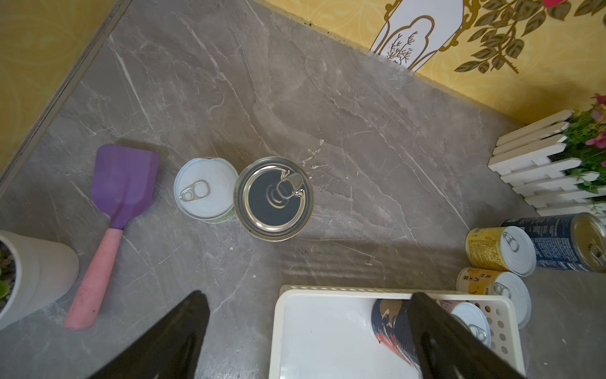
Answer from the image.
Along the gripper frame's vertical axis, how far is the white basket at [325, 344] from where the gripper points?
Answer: down by 24.2 centimeters
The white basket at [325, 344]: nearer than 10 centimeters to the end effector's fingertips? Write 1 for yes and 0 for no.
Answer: 0
